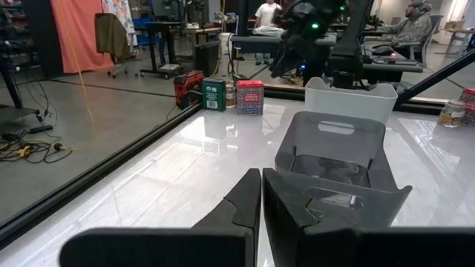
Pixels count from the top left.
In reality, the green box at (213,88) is six centimetres wide.
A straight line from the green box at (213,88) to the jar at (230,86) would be five centimetres long.
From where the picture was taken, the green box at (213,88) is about sixty-two centimetres away.
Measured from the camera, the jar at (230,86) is sixty-five centimetres away.
